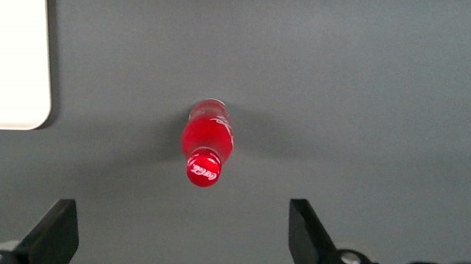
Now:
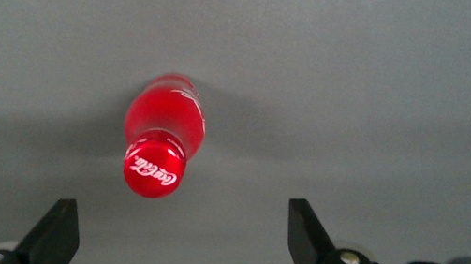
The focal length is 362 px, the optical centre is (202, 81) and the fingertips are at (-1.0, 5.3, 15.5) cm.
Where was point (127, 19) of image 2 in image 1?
[174, 61]
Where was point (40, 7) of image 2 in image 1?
[113, 57]
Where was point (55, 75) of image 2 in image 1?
[126, 104]
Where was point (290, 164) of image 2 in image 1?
[301, 161]
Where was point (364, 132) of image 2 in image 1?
[357, 135]
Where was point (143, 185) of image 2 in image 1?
[198, 180]
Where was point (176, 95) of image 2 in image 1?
[213, 122]
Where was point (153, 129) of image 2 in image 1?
[201, 148]
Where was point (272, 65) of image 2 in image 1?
[283, 88]
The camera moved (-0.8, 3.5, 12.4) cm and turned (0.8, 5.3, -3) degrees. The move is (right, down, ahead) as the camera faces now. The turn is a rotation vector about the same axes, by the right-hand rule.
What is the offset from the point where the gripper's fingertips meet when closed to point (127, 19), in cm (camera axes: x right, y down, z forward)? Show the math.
In image 1: (174, 61)
Lens distortion: small
With the camera's turn undone = (174, 61) rotated by (-0.8, -5.3, 3) degrees = (141, 64)
Disparity in y = 64 - 19 = 45 px
Pixels from centre = 64 - 81 = -17 px
Depth = (focal length * move down - pixels from centre * move ahead) / disparity = (362 * 3.5 - (-17) * 12.4) / 45 = (1267 - (-210.8)) / 45 = 1477.8 / 45 = 32.8 cm
Right of the camera = (x - centre x) * depth / focal length = (127 - 202) * 32.8 / 362 = -6.8 cm
Down from the camera = (y - centre y) * depth / focal length = (19 - 81) * 32.8 / 362 = -5.6 cm
From the fingertips = (right, down, depth) - fingertips = (-6.8, -5.6, 32.8) - (-1.0, 5.3, 15.5) = (-5.8, -10.9, 17.3) cm
Is that point where the fingertips would close? no
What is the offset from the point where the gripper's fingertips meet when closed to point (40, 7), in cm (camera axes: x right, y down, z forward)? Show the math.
In image 1: (113, 57)
Lens distortion: small
With the camera's turn undone = (113, 57) rotated by (-0.8, -5.3, 3) degrees = (78, 56)
Disparity in y = 56 - 7 = 49 px
Pixels from centre = 56 - 81 = -25 px
Depth = (focal length * move down - pixels from centre * move ahead) / disparity = (362 * 3.5 - (-25) * 12.4) / 49 = (1267 - (-310)) / 49 = 1577 / 49 = 32.2 cm
Right of the camera = (x - centre x) * depth / focal length = (40 - 202) * 32.2 / 362 = -14.4 cm
Down from the camera = (y - centre y) * depth / focal length = (7 - 81) * 32.2 / 362 = -6.6 cm
From the fingertips = (right, down, depth) - fingertips = (-14.4, -6.6, 32.2) - (-1.0, 5.3, 15.5) = (-13.4, -11.9, 16.7) cm
Is that point where the fingertips would close? no
